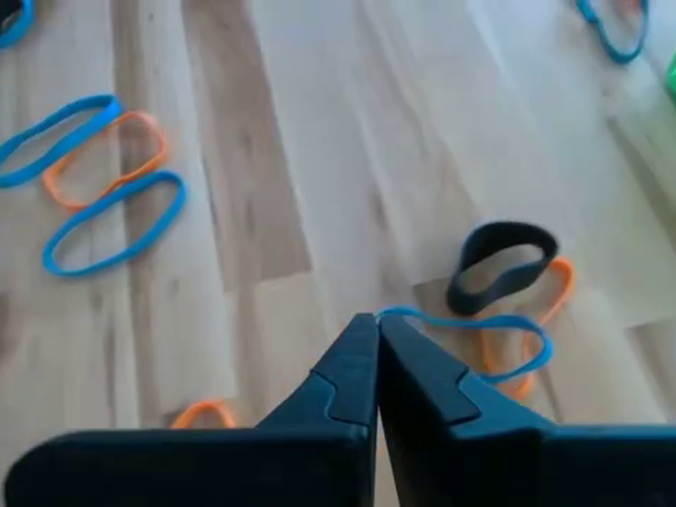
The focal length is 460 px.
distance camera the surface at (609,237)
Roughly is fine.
About 23 centimetres.
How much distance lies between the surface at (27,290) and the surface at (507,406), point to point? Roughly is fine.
About 23 centimetres.
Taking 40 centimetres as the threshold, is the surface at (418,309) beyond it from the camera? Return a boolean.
False
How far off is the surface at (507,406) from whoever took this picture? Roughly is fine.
About 6 centimetres.
